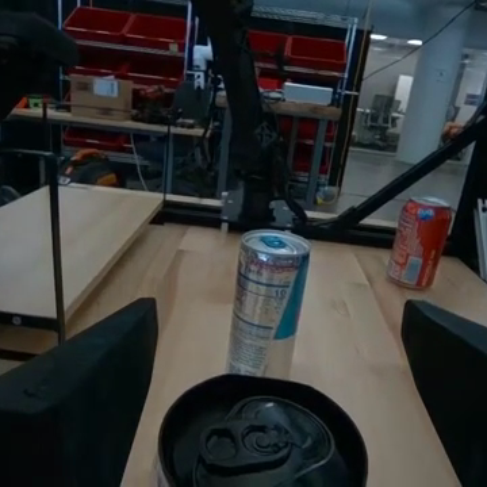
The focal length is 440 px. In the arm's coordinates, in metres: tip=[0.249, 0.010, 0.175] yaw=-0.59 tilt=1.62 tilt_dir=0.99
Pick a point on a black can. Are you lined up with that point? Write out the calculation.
Black can: pixel (256, 432)
Going straight down, the gripper lands at: (274, 429)
Offset right in the picture ~ -0.005 m
Offset up in the picture ~ -0.001 m
Picture right, in the arm's axes = (cos(yaw), sin(yaw)) = (cos(-0.59), sin(-0.59)) = (0.831, -0.556)
Picture up, in the arm's axes = (-sin(yaw), cos(yaw)) = (0.556, 0.831)
Move = offset right * picture right + offset up * picture up = -0.005 * (0.831, -0.556) + (-0.001) * (0.556, 0.831) = (-0.005, 0.002) m
Target = tip + move = (0.249, 0.010) + (-0.005, 0.002) = (0.244, 0.012) m
Length of the move = sqrt((-0.005)**2 + 0.002**2) = 0.005 m
Lined up (within 0.02 m)? 0.005 < 0.02, so yes
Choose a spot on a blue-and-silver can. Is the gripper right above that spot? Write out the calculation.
Blue-and-silver can: pixel (273, 250)
Going straight down, the gripper lands at: (274, 429)
Offset right in the picture ~ 0.009 m
Offset up in the picture ~ 0.196 m
Picture right, in the arm's axes = (cos(yaw), sin(yaw)) = (cos(-0.59), sin(-0.59)) = (0.831, -0.556)
Picture up, in the arm's axes = (-sin(yaw), cos(yaw)) = (0.556, 0.831)
Move = offset right * picture right + offset up * picture up = 0.009 * (0.831, -0.556) + 0.196 * (0.556, 0.831) = (0.116, 0.158) m
Target = tip + move = (0.249, 0.010) + (0.116, 0.158) = (0.365, 0.168) m
Length of the move = sqrt(0.116**2 + 0.158**2) = 0.196 m
Lined up (within 0.02 m)? 0.196 >= 0.02, so no
